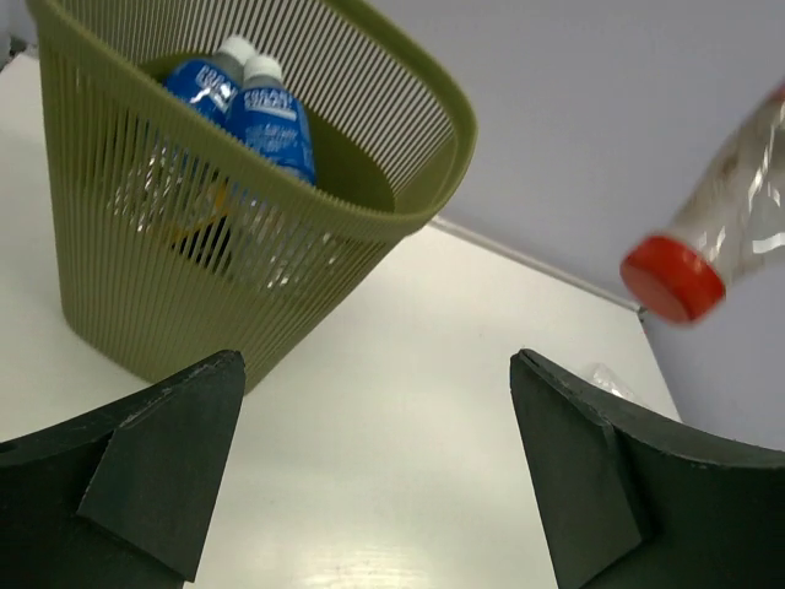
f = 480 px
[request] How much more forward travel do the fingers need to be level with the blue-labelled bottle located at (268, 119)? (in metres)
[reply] 0.222 m
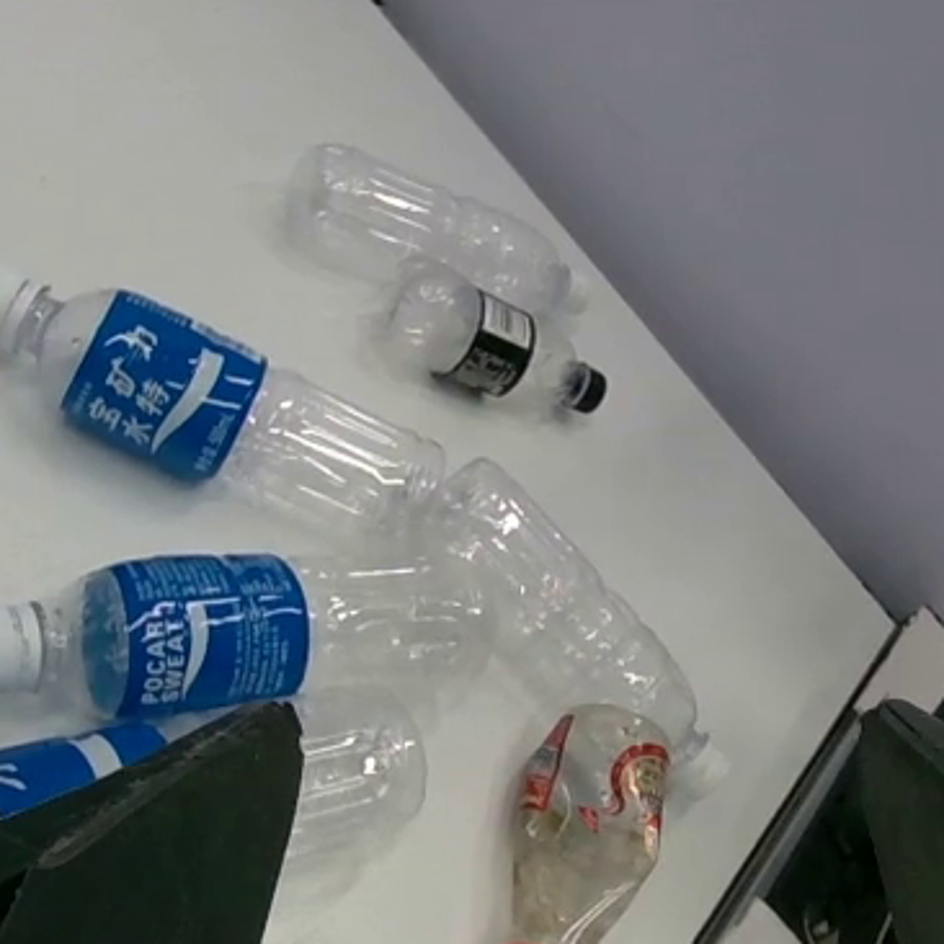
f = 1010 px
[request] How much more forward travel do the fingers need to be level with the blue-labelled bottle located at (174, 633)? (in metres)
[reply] 0.131 m
